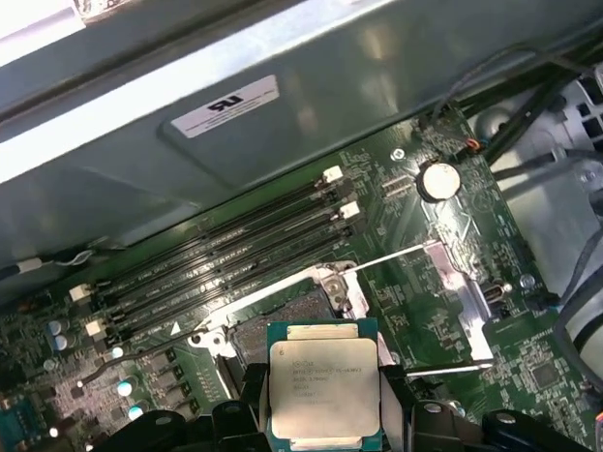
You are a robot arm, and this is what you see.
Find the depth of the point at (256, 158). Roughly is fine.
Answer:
Approximately 17 centimeters.
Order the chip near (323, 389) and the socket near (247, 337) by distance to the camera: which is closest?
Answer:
The chip.
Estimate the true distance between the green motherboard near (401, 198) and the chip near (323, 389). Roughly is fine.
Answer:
Approximately 11 centimeters.
